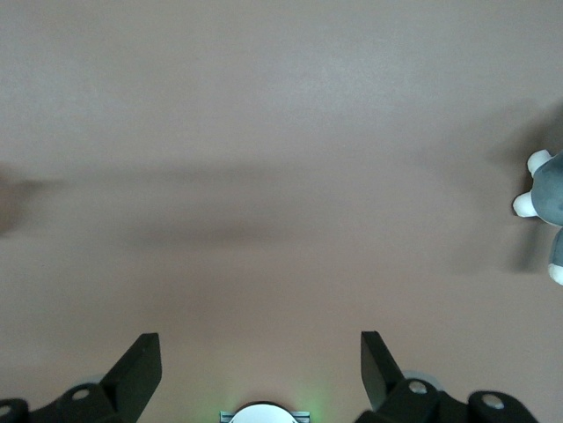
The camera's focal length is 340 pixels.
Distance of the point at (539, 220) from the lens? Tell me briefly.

The camera is 57.8 centimeters from the point at (539, 220).

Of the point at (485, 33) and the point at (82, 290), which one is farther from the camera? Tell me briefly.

The point at (82, 290) is deeper.

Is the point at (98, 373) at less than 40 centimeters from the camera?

no

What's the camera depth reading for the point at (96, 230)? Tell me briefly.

It's roughly 59.5 centimeters from the lens.

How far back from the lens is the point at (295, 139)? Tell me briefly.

About 54.9 centimeters.

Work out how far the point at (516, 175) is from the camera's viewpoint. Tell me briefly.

Roughly 55.9 centimeters.

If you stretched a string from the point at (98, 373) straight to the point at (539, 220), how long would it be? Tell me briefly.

Just about 87.1 centimeters.

